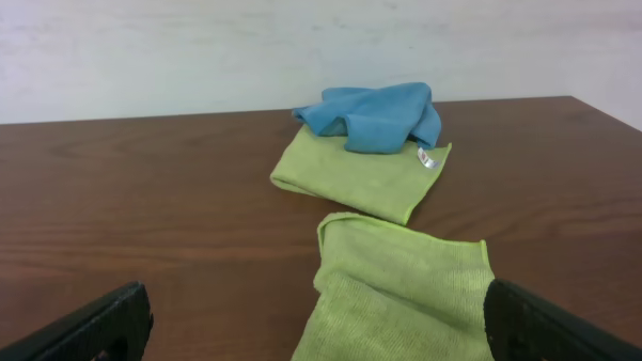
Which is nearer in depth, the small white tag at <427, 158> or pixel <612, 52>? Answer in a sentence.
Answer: In the depth comparison of the small white tag at <427, 158> and pixel <612, 52>, the closer one is the small white tag at <427, 158>.
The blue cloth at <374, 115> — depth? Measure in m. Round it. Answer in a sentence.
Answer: From where the picture was taken, the blue cloth at <374, 115> is about 0.48 m away.
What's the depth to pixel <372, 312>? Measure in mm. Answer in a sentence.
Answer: Relative to the camera, pixel <372, 312> sits at a depth of 233 mm.
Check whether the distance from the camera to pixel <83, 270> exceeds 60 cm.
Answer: no
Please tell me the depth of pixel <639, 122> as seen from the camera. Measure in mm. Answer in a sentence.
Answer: The camera sees pixel <639, 122> at a depth of 703 mm.
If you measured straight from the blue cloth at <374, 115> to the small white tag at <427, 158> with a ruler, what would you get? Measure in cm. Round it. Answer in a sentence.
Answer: The distance from the blue cloth at <374, 115> to the small white tag at <427, 158> is 9 cm.
